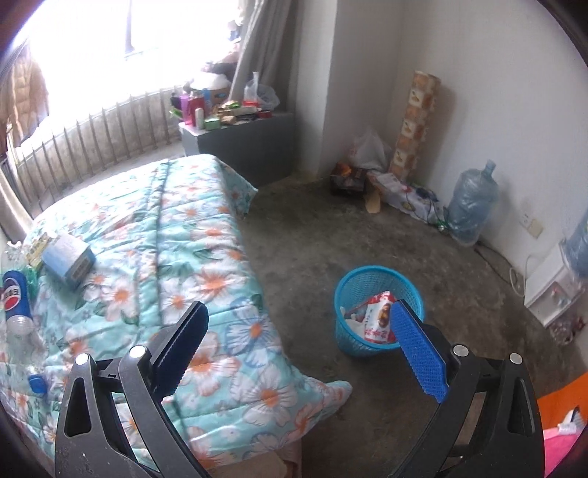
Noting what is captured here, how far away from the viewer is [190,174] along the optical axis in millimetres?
421

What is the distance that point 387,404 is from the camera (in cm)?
52.1

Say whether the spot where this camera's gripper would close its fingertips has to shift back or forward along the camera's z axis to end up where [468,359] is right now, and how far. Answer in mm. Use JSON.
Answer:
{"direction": "back", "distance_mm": 74}

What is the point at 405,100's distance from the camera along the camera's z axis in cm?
115.5

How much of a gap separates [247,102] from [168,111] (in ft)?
4.03

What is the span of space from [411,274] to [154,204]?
0.93m

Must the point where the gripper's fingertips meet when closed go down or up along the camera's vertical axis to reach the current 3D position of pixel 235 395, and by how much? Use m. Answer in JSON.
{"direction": "down", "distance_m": 0.102}

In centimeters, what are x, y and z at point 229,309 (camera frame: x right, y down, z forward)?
(-7.7, 7.2, 22.6)

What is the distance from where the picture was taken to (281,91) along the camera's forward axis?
1178mm

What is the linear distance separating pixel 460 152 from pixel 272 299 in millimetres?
1316

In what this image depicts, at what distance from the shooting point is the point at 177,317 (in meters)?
0.21

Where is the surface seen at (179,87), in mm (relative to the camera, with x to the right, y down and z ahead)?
(-1130, -1438, 1514)

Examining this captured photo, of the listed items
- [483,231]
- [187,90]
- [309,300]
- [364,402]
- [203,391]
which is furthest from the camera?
[187,90]

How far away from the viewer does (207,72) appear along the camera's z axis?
3.493 feet

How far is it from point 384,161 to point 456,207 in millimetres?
533

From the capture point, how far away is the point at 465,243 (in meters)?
1.04

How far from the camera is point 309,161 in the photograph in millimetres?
1323

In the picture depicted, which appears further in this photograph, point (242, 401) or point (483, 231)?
point (483, 231)

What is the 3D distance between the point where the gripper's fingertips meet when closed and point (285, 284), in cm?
69.8

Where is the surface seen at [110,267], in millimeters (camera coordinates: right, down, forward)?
(-263, 35, 229)

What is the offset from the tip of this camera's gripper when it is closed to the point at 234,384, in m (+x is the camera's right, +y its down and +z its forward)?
(-0.062, 0.094, 0.041)

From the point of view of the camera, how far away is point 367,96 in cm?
112.4

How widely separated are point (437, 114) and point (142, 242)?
152.7 cm

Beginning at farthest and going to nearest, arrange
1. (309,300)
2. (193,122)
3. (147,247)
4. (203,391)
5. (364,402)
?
(193,122)
(309,300)
(364,402)
(147,247)
(203,391)

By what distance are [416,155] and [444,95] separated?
0.45 meters

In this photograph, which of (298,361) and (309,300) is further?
(309,300)

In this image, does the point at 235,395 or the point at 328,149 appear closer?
the point at 235,395
